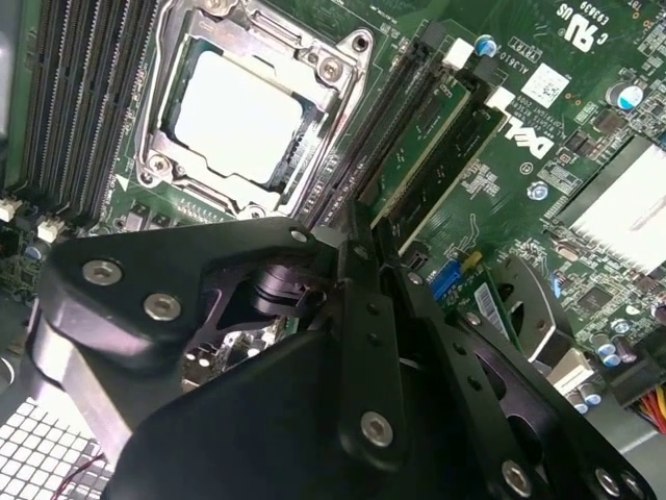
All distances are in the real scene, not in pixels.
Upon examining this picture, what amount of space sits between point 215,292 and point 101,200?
13.0 centimetres

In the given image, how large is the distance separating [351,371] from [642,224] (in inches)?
6.06

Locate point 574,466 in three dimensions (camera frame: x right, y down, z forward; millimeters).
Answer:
(49, 44, 82)

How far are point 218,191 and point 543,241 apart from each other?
0.480 feet

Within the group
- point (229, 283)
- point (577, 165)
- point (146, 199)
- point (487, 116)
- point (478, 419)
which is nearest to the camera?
point (478, 419)

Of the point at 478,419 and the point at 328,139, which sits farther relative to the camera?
the point at 328,139

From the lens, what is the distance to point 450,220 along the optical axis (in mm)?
182

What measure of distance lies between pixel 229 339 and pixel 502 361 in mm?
163

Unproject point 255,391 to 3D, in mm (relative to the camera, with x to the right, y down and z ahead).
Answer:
(-13, 25, 70)

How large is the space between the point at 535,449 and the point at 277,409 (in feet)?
0.213

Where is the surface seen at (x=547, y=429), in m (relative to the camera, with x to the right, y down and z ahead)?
(0.050, 0.042, 0.094)

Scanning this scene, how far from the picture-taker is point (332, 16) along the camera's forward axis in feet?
0.479

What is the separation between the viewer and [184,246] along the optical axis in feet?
0.296

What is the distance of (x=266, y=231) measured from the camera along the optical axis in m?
0.112

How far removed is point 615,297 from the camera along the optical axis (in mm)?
194

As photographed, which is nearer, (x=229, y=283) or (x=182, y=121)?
(x=229, y=283)

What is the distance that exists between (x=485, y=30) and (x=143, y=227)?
168 mm

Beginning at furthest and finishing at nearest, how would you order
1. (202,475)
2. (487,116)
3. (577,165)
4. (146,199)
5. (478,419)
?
1. (146,199)
2. (577,165)
3. (487,116)
4. (478,419)
5. (202,475)

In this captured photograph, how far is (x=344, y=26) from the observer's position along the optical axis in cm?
14.7

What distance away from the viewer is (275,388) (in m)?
0.073

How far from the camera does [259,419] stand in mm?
66

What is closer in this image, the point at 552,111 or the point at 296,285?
the point at 296,285

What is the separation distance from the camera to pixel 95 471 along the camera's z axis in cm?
19.2
